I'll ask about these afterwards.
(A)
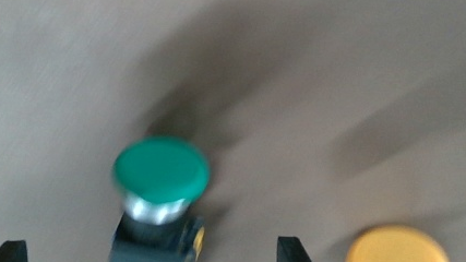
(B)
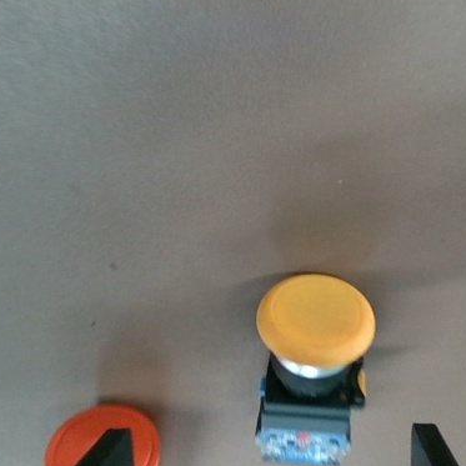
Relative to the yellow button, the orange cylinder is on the left in the image.
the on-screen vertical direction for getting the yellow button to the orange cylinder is down
